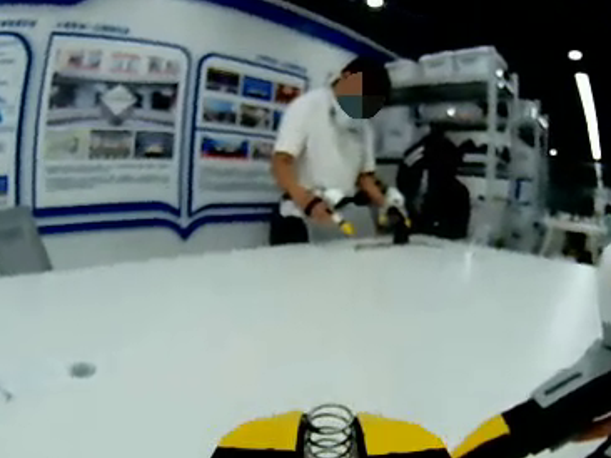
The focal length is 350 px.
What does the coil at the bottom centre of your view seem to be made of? Metal wire
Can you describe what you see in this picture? A person in a white shirt holds yellow-tipped tools at the far side of a large white table, with display boards and storage shelves behind and a coil spring between yellow gripper tips in the foreground.
Is the spot at pixel (525, 264) or the standing person at (323, 162) the nearer one? Tell me briefly. It's the spot at pixel (525, 264).
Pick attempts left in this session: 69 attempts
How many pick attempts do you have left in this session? I have 69 attempts left in this session.
As seen in the photo, which lies farther from the camera: the spot at pixel (171, 211) or the spot at pixel (104, 159)? Tell me briefly. My answer is the spot at pixel (171, 211).
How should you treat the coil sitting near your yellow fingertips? Handle it gently and avoid squashing or bending its thin loops.
